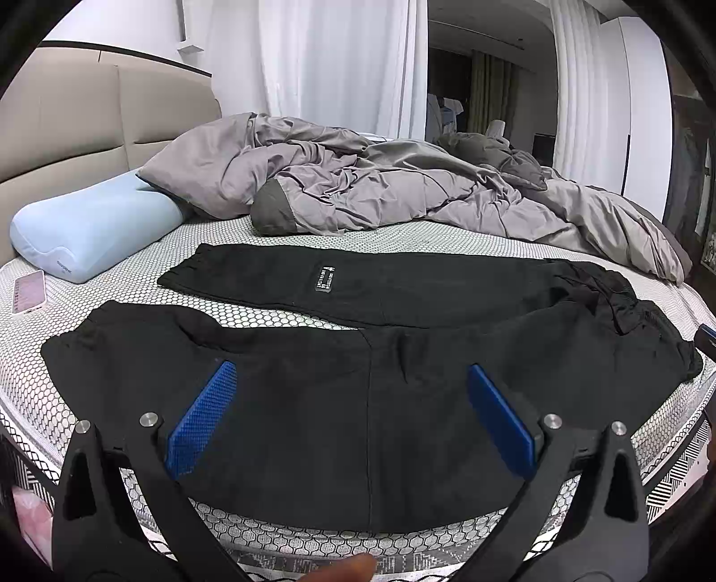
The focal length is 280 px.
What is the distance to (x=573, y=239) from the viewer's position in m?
0.67

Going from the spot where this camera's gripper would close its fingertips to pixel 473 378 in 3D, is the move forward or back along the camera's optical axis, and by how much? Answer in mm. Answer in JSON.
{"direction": "back", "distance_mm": 30}

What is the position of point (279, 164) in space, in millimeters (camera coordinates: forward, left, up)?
(822, 233, 389)

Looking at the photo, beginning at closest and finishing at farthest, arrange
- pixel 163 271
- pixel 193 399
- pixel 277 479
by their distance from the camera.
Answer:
pixel 193 399, pixel 277 479, pixel 163 271

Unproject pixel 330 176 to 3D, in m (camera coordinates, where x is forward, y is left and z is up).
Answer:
(0.834, 0.067, 0.341)

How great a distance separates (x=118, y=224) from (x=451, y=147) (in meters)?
1.04

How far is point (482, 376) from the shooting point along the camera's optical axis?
0.303ft

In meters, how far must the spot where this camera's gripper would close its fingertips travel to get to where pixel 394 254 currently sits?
0.44

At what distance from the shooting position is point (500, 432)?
0.07 m

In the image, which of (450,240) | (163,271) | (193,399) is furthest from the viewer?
(450,240)

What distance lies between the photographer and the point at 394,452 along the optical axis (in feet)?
0.59

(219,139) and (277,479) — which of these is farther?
(219,139)

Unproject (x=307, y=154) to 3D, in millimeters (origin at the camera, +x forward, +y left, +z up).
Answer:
(861, 149, 439)

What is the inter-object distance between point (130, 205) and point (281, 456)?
27.10 inches

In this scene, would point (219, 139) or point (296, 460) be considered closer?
point (296, 460)

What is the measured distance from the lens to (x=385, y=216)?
737 millimetres

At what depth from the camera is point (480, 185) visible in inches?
29.64

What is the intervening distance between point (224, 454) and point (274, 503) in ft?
0.18

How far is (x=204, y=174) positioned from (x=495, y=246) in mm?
833

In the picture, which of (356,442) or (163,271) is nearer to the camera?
(356,442)

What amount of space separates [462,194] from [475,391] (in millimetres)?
779

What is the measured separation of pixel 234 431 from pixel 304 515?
0.09 metres

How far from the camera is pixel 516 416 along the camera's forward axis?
6.6 cm

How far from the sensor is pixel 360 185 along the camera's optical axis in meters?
0.78

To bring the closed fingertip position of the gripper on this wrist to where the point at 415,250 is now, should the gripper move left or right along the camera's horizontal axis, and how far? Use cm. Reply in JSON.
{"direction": "right", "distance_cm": 14.5}

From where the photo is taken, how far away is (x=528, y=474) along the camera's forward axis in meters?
0.05

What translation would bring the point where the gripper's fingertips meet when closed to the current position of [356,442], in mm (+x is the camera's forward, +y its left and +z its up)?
(57, -4, -87)
